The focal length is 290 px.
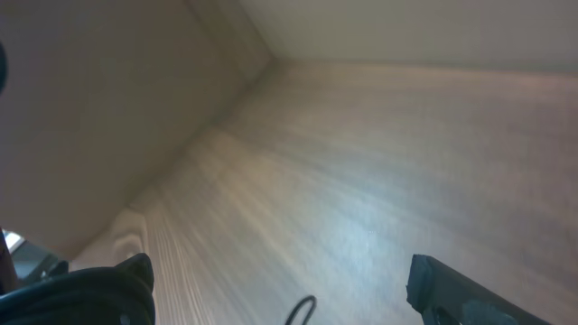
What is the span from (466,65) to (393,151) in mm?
172

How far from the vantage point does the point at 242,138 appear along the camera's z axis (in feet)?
2.14

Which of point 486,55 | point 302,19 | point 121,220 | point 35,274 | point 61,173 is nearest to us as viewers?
point 486,55

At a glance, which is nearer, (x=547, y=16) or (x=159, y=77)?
(x=547, y=16)

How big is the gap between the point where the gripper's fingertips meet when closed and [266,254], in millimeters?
328

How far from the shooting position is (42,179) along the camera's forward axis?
2.131ft

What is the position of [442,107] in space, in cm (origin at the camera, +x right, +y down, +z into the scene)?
(21.4, -7.4, 39.7)

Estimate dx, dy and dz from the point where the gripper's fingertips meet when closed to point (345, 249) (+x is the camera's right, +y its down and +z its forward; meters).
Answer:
(0.071, 0.070, 0.253)

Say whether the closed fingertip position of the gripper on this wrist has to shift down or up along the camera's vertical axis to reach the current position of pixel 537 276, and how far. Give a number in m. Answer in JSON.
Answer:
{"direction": "down", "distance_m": 0.059}

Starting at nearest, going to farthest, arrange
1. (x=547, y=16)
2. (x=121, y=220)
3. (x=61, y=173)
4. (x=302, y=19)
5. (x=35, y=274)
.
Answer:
(x=547, y=16), (x=302, y=19), (x=61, y=173), (x=121, y=220), (x=35, y=274)

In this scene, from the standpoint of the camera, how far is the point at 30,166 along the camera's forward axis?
2.072 feet

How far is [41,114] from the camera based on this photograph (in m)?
0.61

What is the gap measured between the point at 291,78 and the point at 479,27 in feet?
1.33

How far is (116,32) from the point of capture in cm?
63.2

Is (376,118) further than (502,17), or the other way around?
(376,118)

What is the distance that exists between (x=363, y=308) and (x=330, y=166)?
0.21 m

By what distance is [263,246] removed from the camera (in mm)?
421

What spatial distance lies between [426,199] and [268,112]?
416 millimetres

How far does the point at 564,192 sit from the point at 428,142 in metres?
0.14

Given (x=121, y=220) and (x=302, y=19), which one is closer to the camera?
(x=302, y=19)

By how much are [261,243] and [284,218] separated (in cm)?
4.9

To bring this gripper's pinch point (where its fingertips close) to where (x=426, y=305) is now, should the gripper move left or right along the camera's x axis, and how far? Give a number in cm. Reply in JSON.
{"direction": "right", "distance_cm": 4.2}

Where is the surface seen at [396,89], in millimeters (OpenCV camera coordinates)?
(178, -116, 472)

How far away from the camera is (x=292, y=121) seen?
0.58 metres

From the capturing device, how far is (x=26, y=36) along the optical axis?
0.56 m

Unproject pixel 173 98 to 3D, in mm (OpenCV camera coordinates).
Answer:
(-281, -158, 733)

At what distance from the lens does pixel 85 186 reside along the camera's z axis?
0.70 meters
